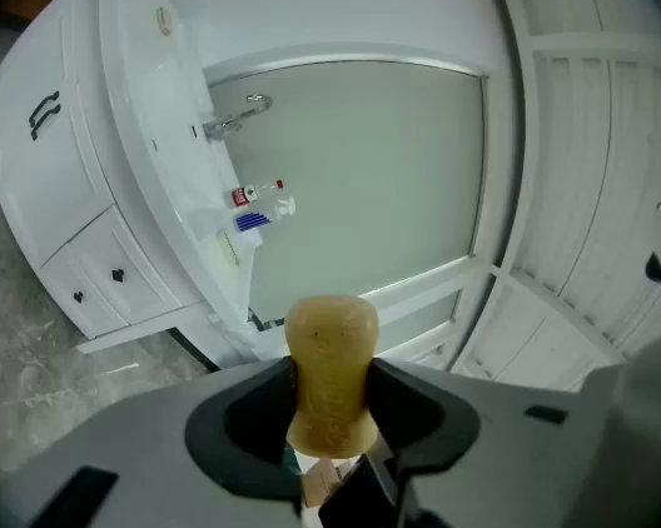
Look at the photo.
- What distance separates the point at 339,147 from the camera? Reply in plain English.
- The point at 339,147 appears at a camera distance of 90.9 centimeters.
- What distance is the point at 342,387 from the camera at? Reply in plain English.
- The distance from the camera to the point at 342,387 is 8.0 centimeters.
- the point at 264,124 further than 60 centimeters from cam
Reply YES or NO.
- YES
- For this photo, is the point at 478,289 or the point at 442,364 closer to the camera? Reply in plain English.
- In the comparison between the point at 478,289 and the point at 442,364, the closer to the camera is the point at 478,289.
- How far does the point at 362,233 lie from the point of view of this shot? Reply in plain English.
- In this image, the depth of the point at 362,233 is roughly 124.1 centimeters.
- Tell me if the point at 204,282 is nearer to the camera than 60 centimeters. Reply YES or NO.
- YES
